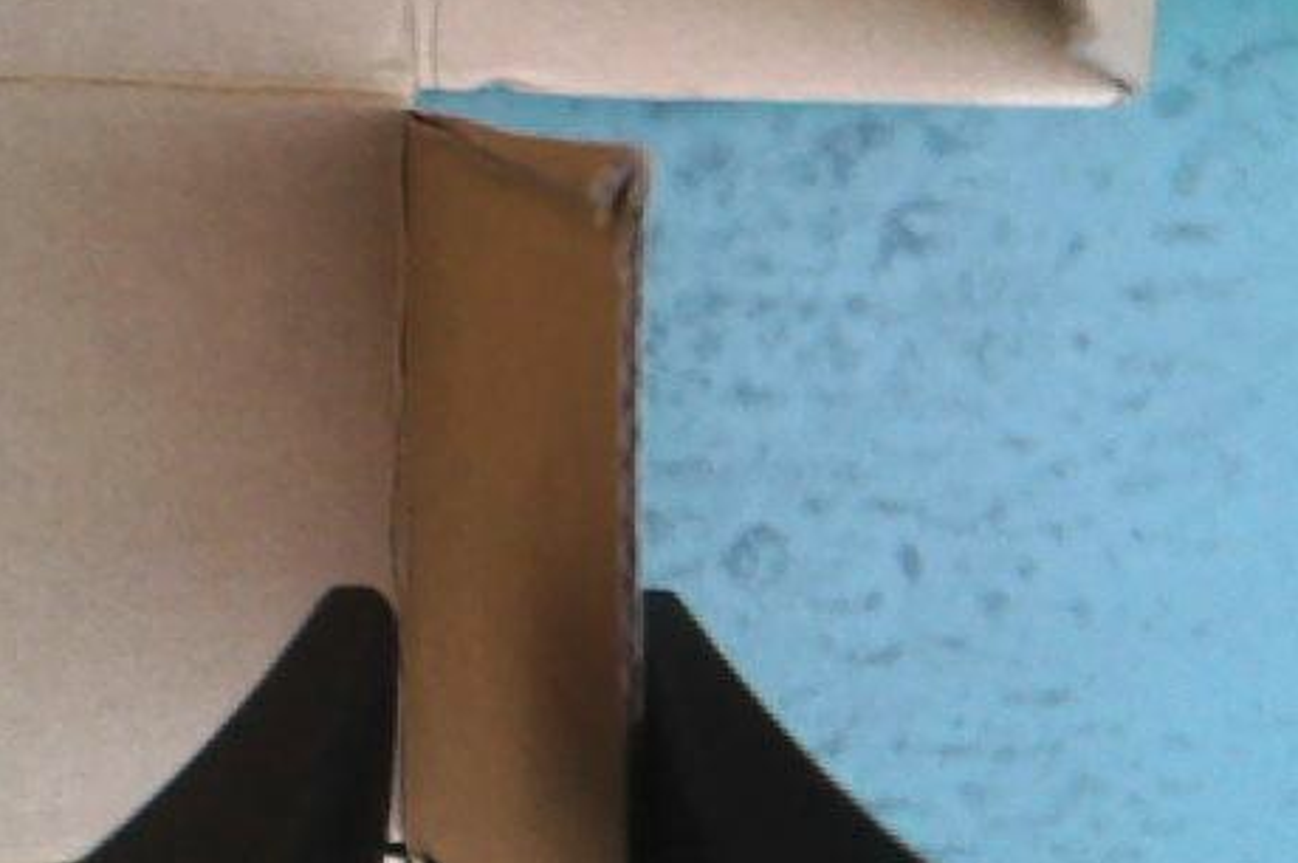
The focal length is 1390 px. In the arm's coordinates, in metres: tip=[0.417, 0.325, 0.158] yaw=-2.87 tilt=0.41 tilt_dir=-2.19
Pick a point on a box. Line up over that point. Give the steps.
Box: at (23, 204)
Spot straight below the gripper: (362, 538)
Offset right in the picture ≈ -0.038 m
Offset up in the picture ≈ 0.041 m
Picture right, in the arm's axes = (cos(yaw), sin(yaw)) = (cos(-2.87), sin(-2.87)) = (-0.963, -0.268)
Picture up, in the arm's axes = (-sin(yaw), cos(yaw)) = (0.268, -0.963)
Move = offset right · picture right + offset up · picture up = -0.038 · (-0.963, -0.268) + 0.041 · (0.268, -0.963) = (0.048, -0.029) m
New position = tip + move = (0.417, 0.325) + (0.048, -0.029) = (0.465, 0.296) m
Distance to move = √(0.048² + (-0.029)²) = 0.056 m
Lined up before the move (within 0.02 m)? 0.056 ≥ 0.02, so no
